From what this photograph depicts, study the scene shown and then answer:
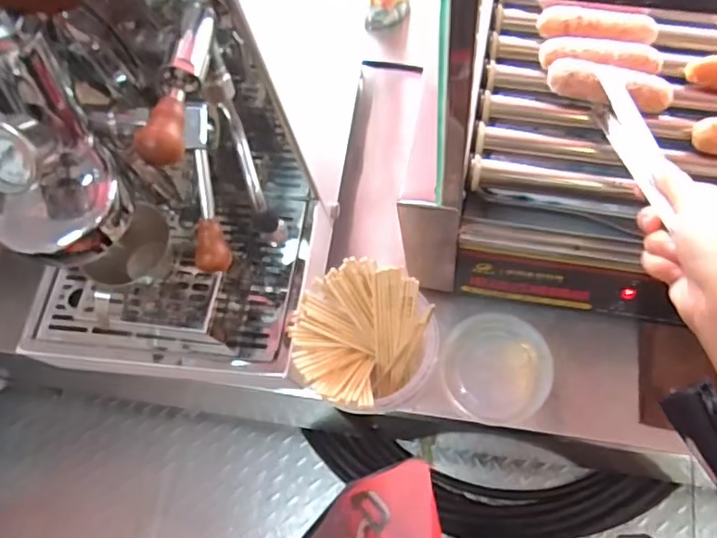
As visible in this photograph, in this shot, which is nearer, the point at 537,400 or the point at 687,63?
the point at 687,63

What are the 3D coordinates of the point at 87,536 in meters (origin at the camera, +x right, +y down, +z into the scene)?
(-0.603, 0.603, 1.350)

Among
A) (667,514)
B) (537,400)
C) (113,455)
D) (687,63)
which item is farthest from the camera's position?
(113,455)

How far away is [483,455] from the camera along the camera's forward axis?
1.281 metres

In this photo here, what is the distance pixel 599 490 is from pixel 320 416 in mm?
641

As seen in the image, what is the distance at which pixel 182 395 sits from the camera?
4.715 ft

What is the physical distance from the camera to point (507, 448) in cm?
127.7

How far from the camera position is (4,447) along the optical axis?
1435 mm

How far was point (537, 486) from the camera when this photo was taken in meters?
1.250

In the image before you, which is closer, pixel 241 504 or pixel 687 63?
pixel 687 63

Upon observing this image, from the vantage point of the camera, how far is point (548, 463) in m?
1.253

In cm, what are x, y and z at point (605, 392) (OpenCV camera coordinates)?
(27.0, 13.6, 59.6)

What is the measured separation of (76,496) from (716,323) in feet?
4.797

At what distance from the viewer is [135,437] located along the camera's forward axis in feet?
4.647

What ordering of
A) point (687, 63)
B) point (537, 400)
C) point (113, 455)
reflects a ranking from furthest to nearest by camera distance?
point (113, 455), point (537, 400), point (687, 63)

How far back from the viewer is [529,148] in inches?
20.96

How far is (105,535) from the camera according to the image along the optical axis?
1343mm

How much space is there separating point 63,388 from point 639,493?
53.63 inches

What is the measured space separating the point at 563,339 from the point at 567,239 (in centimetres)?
17.4

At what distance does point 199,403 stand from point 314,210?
0.995m

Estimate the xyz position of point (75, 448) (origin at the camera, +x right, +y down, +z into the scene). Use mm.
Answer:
(-665, 427, 1430)

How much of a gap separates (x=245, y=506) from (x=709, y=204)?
1215 millimetres

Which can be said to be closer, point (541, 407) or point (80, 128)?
point (80, 128)
